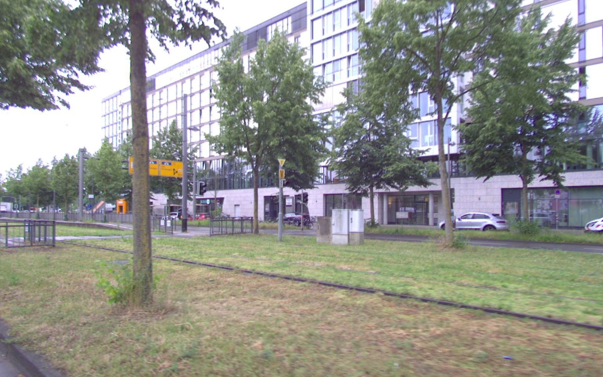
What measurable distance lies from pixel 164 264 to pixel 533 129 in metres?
20.7

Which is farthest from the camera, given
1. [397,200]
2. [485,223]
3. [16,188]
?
[16,188]

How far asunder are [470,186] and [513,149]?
1385 centimetres

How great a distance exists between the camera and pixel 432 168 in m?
26.1

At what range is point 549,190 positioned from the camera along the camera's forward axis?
32839mm

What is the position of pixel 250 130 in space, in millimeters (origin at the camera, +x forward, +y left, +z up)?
(19403, 2560, 2821)

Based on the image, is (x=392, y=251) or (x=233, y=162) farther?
(x=233, y=162)

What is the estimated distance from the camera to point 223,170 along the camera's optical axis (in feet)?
209

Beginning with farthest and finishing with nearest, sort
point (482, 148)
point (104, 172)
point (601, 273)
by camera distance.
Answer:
point (104, 172) > point (482, 148) > point (601, 273)

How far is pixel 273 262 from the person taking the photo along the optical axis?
973cm

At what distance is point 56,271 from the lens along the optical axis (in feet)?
26.6

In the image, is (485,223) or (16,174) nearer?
(485,223)

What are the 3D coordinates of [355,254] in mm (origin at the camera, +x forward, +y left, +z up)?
(11589, -1643, -1957)

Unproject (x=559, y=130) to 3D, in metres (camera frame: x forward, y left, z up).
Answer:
(22.26, -14.81, 3.25)

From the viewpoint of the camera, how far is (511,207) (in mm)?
35083

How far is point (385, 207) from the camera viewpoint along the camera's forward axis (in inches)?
1719

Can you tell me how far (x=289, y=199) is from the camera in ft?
169

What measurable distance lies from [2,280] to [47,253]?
19.9ft

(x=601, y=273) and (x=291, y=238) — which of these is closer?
(x=601, y=273)

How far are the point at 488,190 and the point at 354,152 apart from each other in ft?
50.6

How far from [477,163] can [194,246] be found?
62.3ft

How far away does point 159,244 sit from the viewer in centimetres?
1528

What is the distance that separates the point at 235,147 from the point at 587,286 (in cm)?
1729
